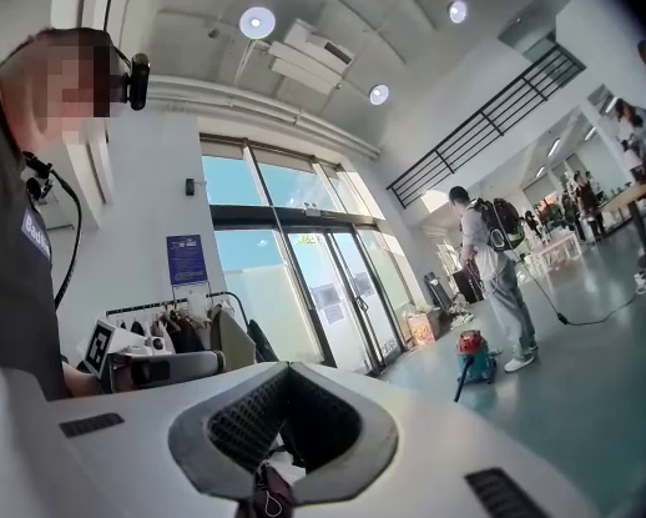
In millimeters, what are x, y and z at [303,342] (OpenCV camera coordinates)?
(-212, 989, 2098)

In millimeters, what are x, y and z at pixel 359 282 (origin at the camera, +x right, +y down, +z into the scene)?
(621, 391, 3164)

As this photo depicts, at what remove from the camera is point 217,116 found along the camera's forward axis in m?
2.635

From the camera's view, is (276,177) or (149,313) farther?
(276,177)

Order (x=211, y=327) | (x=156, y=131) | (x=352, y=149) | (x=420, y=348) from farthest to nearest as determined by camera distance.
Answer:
(x=352, y=149) → (x=420, y=348) → (x=156, y=131) → (x=211, y=327)

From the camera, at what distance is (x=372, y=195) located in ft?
14.716

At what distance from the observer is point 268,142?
3598 millimetres

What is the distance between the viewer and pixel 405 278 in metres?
4.015

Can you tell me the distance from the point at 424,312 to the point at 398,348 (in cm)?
79.7

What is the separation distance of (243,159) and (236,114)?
2.981 ft

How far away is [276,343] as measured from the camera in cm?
189.5

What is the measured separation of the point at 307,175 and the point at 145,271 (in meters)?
3.619

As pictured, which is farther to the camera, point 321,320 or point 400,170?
point 400,170

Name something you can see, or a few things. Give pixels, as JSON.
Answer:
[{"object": "vacuum cleaner", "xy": [475, 350]}]

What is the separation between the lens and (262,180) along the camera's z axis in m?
2.858

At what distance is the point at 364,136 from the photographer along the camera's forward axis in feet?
18.533

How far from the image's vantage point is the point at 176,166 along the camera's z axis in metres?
1.697

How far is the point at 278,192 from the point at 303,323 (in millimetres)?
2226
